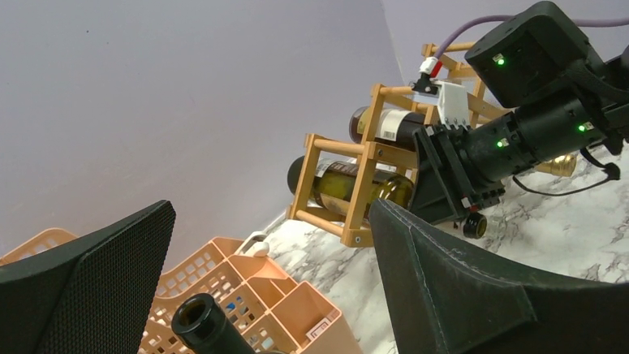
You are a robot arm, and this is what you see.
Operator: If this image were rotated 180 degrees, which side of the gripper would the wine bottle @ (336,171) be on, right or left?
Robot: left
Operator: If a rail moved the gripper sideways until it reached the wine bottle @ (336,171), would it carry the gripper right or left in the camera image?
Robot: right
